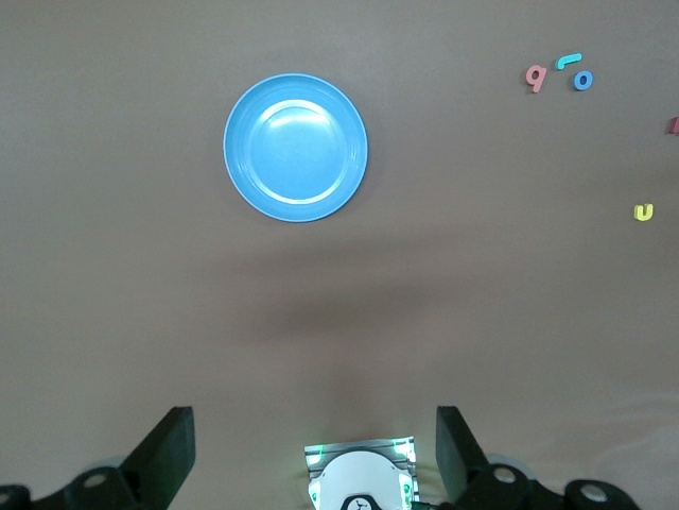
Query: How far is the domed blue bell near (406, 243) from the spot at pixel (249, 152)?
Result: not visible
Query: Give the pixel coordinates of a blue plate.
Result: (295, 147)
Query: Estimate the camera's range to the spot at pixel (342, 489).
Result: around 0.667 m
Query: how far is the tape near (424, 377) from the spot at pixel (144, 330) in real life
Result: not found
Query: Depth reading at the spot at pixel (229, 457)?
Result: around 0.725 m
